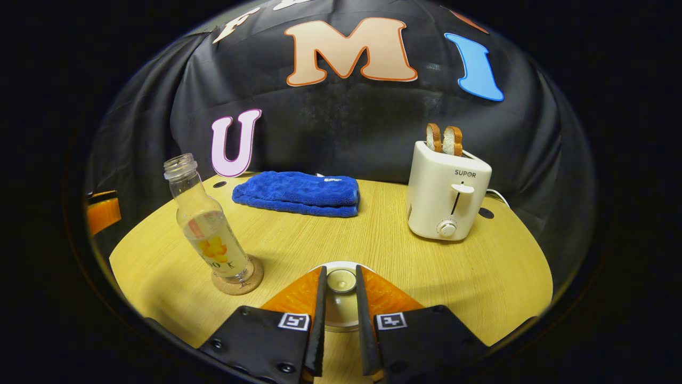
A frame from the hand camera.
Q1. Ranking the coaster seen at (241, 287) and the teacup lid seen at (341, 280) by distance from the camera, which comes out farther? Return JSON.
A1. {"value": "coaster"}

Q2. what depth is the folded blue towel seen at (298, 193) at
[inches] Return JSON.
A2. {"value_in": 15.8}

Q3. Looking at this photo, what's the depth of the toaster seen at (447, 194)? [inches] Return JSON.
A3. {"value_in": 8.9}

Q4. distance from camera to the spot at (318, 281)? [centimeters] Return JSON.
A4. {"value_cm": 11.6}

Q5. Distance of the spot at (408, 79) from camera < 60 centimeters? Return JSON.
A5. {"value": true}

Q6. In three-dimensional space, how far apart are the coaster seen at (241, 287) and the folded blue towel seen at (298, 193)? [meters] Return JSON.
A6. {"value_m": 0.274}

